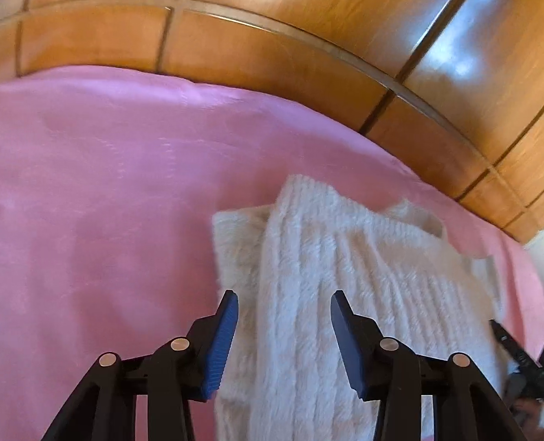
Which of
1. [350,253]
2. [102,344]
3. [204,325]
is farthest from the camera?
[350,253]

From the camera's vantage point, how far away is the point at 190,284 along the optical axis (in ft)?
0.576

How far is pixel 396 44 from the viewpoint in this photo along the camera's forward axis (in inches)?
12.13

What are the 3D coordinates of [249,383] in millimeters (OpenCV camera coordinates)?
(-15, 102, 134)

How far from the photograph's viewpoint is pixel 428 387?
0.057 metres

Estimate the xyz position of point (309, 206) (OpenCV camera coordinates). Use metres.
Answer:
(0.034, -0.013, 0.229)

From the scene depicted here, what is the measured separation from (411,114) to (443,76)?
10.9cm

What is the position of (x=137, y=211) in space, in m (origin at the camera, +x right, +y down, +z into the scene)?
(-0.114, -0.009, 0.192)

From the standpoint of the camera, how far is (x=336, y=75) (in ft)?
1.225

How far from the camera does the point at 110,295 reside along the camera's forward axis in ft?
0.476

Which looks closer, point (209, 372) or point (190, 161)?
point (209, 372)

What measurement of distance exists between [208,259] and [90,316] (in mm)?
103

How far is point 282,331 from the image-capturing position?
0.146 metres

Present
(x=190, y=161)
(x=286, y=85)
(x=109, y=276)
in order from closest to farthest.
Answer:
(x=109, y=276) < (x=190, y=161) < (x=286, y=85)

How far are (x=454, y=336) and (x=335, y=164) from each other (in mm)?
275

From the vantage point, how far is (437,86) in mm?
353

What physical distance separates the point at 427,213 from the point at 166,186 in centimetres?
33.3

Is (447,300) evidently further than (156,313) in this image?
Yes

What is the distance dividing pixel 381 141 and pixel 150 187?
444 millimetres

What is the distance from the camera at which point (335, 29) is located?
0.306 meters

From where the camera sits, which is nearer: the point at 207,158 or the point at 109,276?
the point at 109,276

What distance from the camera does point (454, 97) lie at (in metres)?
0.362

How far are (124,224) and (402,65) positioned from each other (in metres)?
0.468
